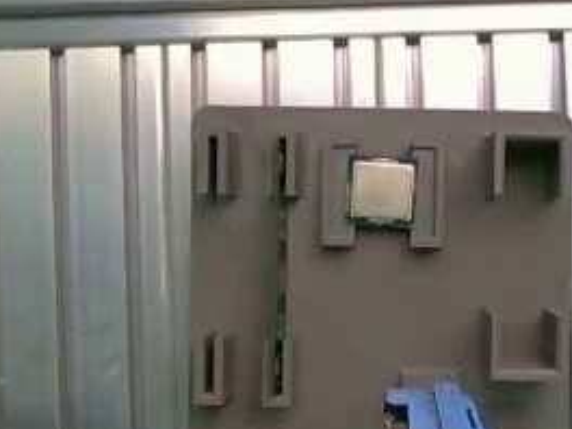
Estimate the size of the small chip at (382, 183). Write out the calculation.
Real span ~ 3.4 cm
Edges: (382, 159), (382, 224)
Span in the image = 224 - 159 = 65 px
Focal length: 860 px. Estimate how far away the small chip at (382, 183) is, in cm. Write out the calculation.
Distance = focal length * real span / span in the image = 860 * 3.4 / 65 = 45.0 cm
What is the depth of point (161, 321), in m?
0.476
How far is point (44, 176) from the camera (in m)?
0.476
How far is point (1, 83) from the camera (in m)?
0.475
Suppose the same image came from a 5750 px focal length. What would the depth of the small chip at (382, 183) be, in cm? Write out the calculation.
Distance = focal length * real span / span in the image = 5750 * 3.4 / 65 = 300.8 cm
